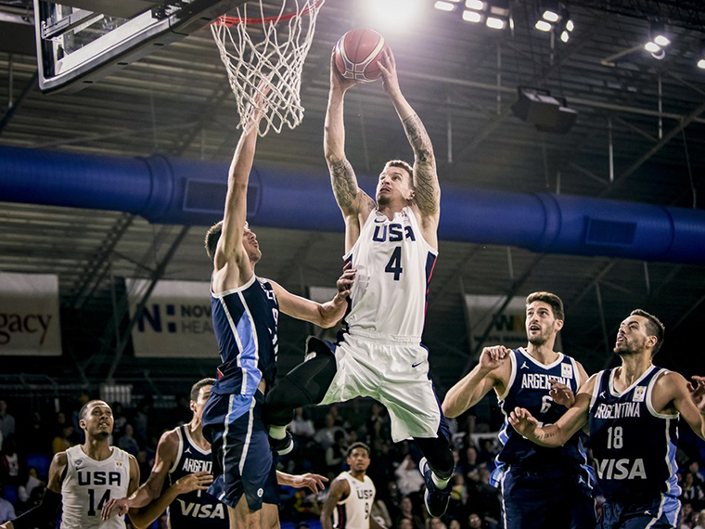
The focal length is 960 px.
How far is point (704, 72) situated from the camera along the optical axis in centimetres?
1888

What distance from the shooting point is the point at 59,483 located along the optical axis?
28.3 feet

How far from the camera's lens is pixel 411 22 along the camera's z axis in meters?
16.1

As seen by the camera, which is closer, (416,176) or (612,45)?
(416,176)

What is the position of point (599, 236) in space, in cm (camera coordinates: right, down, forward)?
(431, -49, 1675)

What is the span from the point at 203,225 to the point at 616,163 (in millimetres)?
10267

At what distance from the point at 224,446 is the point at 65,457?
3546 mm

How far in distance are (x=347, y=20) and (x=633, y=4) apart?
484cm

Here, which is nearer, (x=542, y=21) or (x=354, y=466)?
(x=354, y=466)

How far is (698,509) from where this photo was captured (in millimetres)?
16572

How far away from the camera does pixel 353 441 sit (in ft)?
54.6

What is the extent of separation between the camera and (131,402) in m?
18.1

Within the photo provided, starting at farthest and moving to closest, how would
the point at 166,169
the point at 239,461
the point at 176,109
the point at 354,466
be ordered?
the point at 176,109 → the point at 166,169 → the point at 354,466 → the point at 239,461

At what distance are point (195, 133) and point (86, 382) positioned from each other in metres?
5.05

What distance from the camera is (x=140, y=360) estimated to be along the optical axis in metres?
20.0

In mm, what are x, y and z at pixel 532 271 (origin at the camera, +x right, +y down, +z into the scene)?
(4029, 155, 21434)

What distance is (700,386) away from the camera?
6455mm

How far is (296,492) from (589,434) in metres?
9.28

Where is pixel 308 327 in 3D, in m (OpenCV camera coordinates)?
(-0.97, 1.37, 21.08)

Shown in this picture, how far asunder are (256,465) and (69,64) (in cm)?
324

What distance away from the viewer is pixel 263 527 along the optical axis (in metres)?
5.80

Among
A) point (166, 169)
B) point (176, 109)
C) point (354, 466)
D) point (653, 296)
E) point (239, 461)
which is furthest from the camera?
point (653, 296)

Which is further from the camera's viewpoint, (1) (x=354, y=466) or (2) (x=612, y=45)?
(2) (x=612, y=45)
